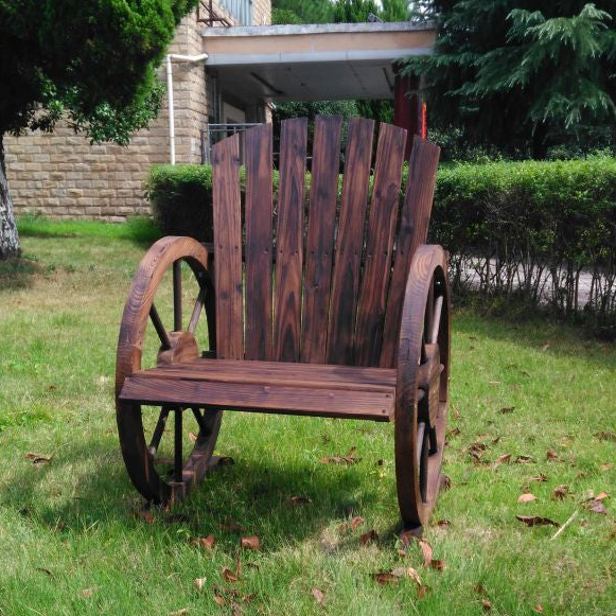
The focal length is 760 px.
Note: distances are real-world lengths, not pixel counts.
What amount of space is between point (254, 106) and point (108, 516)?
19828mm

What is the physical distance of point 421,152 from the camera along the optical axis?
307 centimetres

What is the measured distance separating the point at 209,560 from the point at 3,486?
1.09 m

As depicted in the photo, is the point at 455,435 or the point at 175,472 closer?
the point at 175,472

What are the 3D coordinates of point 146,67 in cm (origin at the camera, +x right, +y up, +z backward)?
(-161, 241, -766)

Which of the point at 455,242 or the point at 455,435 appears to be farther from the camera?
the point at 455,242

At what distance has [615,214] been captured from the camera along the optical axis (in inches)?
226

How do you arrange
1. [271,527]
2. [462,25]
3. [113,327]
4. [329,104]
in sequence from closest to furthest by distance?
[271,527] → [113,327] → [462,25] → [329,104]

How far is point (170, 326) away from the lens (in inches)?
255

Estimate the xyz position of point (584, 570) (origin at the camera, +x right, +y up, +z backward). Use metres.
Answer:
(0.86, -0.81, -2.37)

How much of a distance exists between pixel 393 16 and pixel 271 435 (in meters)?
30.3

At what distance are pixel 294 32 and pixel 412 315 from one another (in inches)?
537

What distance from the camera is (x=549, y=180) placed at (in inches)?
237

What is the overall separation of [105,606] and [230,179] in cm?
176

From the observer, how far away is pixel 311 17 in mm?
38187

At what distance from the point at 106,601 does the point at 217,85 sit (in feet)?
51.1

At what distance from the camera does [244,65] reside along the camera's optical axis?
50.3 feet

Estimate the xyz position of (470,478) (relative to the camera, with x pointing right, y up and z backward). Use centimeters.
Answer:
(67, -70, -316)

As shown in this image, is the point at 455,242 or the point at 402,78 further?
the point at 402,78

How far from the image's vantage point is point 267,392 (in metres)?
2.30

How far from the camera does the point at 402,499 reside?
238cm

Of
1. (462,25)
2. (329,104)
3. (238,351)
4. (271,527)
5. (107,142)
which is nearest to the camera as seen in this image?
(271,527)

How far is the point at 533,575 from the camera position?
7.62 ft
